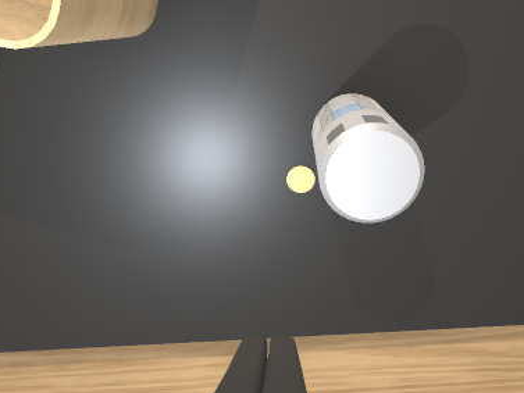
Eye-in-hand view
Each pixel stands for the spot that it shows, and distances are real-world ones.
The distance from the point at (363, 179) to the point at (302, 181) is 5 inches.
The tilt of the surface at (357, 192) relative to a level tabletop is 0 degrees.
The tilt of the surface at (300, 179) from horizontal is 0 degrees.
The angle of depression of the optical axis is 68 degrees.
